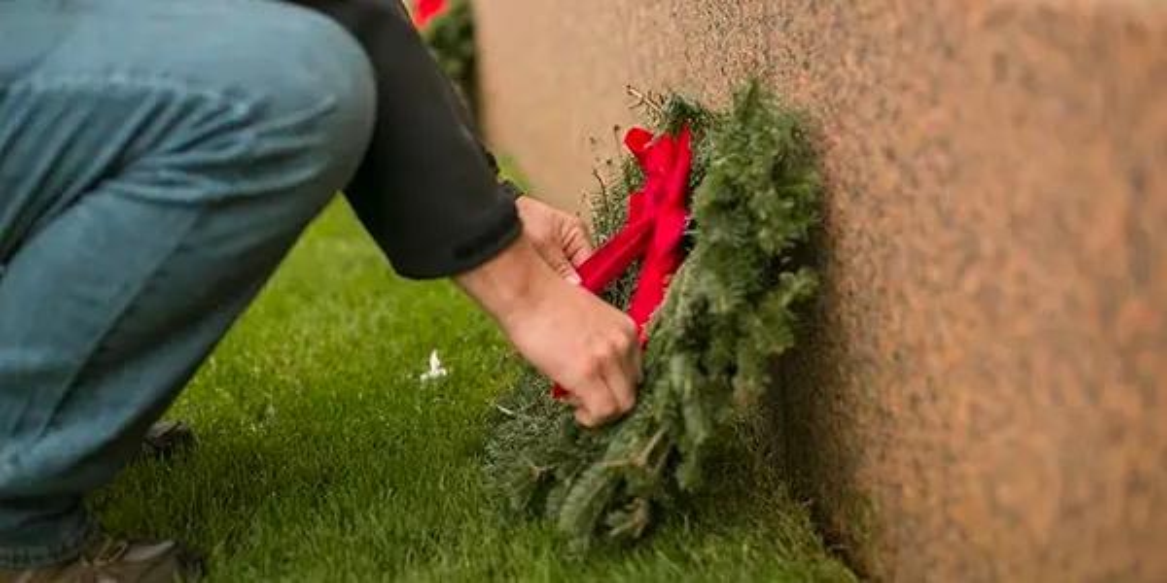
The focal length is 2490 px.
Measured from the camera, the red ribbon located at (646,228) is 2.1 metres away.
